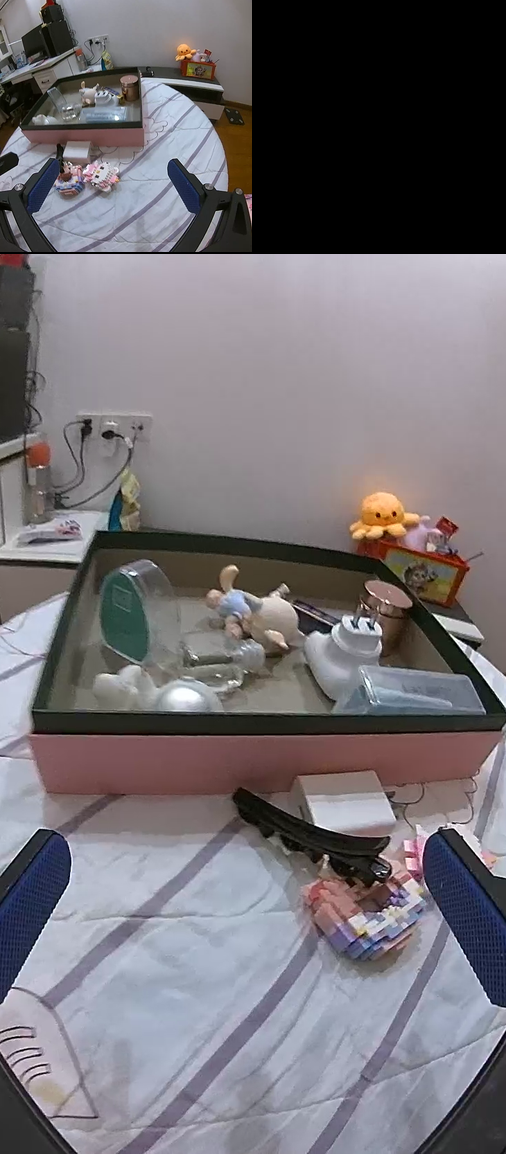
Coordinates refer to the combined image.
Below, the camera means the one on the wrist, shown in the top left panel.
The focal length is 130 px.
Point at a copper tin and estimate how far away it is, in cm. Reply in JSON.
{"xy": [130, 87], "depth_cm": 29.5}
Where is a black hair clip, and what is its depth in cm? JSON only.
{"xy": [60, 155], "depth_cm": 22.5}
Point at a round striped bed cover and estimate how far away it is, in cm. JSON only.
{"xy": [156, 168], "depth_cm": 18.7}
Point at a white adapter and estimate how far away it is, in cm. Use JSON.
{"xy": [77, 151], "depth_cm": 22.1}
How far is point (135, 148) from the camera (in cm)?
22.4
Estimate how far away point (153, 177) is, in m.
0.177
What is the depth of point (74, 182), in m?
0.176
